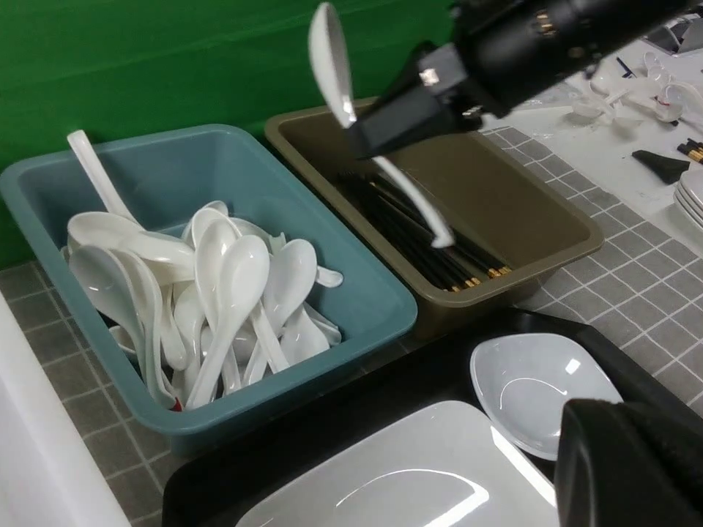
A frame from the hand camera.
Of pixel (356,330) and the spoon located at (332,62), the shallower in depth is the spoon located at (332,62).
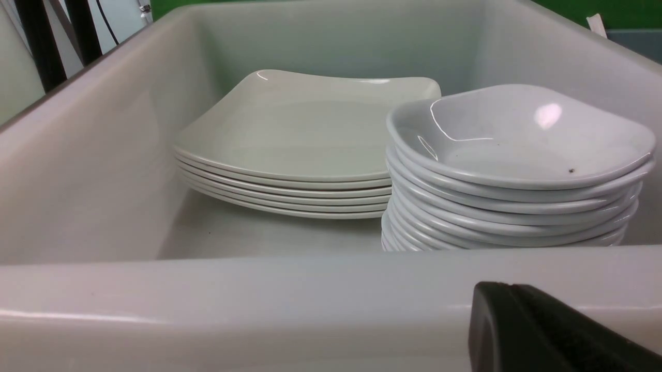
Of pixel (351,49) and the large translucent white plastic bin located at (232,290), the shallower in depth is the large translucent white plastic bin located at (232,290).
